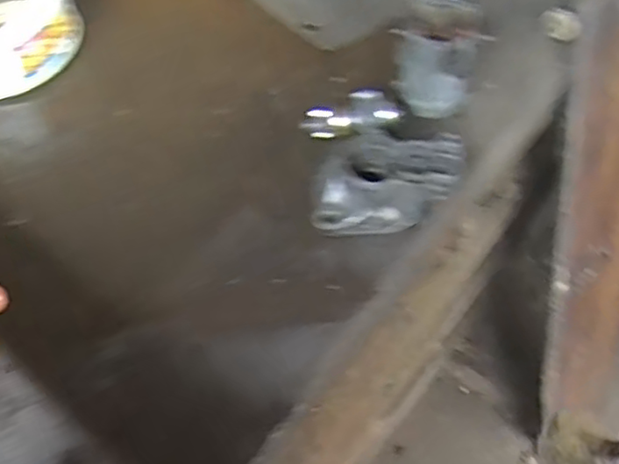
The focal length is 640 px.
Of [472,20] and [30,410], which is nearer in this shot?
[30,410]

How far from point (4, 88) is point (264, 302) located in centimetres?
40.8

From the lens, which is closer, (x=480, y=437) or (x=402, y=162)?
(x=402, y=162)

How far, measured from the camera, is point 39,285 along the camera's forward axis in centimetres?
60.6

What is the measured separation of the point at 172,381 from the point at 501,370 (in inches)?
38.59

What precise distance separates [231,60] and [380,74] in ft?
0.618

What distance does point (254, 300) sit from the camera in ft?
2.016

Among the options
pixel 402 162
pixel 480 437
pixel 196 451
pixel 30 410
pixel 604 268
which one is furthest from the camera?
pixel 480 437

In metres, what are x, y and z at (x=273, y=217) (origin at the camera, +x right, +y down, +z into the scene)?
(-0.037, -0.015, 0.661)

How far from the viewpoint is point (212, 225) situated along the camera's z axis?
2.139ft

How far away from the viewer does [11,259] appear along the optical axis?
623 mm

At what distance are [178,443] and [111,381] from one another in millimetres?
83

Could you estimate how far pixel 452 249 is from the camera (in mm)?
877

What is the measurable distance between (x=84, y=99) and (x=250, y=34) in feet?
0.732

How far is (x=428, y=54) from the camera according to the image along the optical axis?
65.8 cm

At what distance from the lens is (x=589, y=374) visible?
111.7 cm

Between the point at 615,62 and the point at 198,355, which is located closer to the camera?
the point at 198,355

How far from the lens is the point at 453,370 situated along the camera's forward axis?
1380 millimetres

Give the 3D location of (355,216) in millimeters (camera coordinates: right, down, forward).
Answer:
(45, -15, 635)

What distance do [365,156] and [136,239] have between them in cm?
24.4

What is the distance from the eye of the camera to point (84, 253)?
63.2 cm

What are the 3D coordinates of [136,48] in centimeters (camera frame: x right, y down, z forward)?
(-21.9, -23.1, 80.5)

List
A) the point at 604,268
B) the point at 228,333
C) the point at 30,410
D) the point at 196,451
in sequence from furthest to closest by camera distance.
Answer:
the point at 604,268
the point at 228,333
the point at 196,451
the point at 30,410
